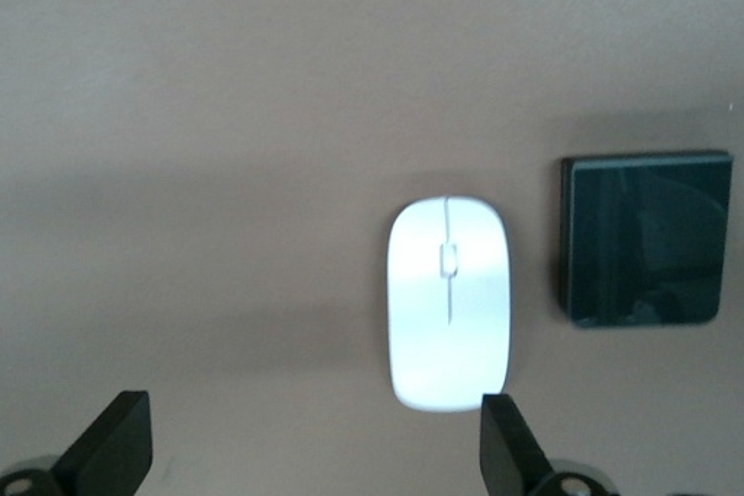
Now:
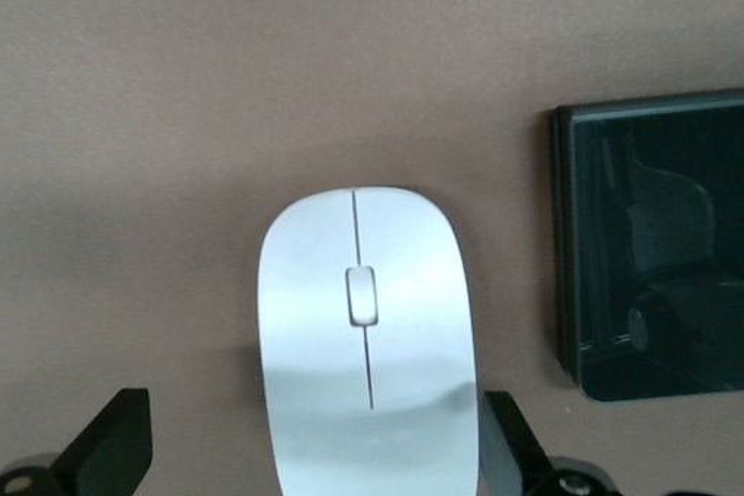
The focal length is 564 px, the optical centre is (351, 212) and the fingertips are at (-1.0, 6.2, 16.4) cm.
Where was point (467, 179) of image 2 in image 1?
[510, 193]
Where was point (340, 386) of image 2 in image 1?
[432, 309]
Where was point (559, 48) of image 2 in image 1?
[566, 121]
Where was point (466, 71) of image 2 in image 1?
[512, 132]
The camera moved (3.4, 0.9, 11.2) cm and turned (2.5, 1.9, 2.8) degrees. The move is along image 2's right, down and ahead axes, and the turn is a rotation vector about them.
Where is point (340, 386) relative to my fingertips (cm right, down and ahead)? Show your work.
In image 1: (432, 309)
Lens distortion: small
Corrected for the turn = (432, 309) rotated by (-2.5, -1.9, -2.8) degrees = (419, 330)
Parallax in x = 419 - 340 = 79 px
Pixels from centre = 419 - 351 = 68 px
Depth = (focal length · move right - pixels from centre · move ahead) / parallax = (564 · 3.4 - 68 · 11.2) / 79 = (1917.6 - 761.6) / 79 = 1156 / 79 = 14.6 cm
Right of the camera = (x - centre x) · depth / focal length = (340 - 351) · 14.6 / 564 = -0.3 cm
Down from the camera = (y - centre y) · depth / focal length = (386 - 212) · 14.6 / 564 = 4.5 cm
From the fingertips = (right, down, depth) - fingertips = (-0.3, 4.5, 14.6) - (-1.0, 6.2, 16.4) = (0.7, -1.7, -1.8) cm
Would the fingertips close on that exact spot? maybe
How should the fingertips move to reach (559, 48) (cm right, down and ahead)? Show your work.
In image 1: (566, 121)
Lens distortion: small
Corrected for the turn = (566, 121) rotated by (-2.5, -1.9, -2.8) degrees = (540, 137)
Parallax in y = 137 - 48 = 89 px
Pixels from centre = 137 - 212 = -75 px
Depth = (focal length · move down - pixels from centre · move ahead) / parallax = (564 · 0.9 - (-75) · 11.2) / 89 = (507.6 - (-840)) / 89 = 1347.6 / 89 = 15.1 cm
Right of the camera = (x - centre x) · depth / focal length = (559 - 351) · 15.1 / 564 = 5.6 cm
Down from the camera = (y - centre y) · depth / focal length = (48 - 212) · 15.1 / 564 = -4.4 cm
From the fingertips = (right, down, depth) - fingertips = (5.6, -4.4, 15.1) - (-1.0, 6.2, 16.4) = (6.6, -10.6, -1.3) cm
Would the fingertips close on that exact spot? no
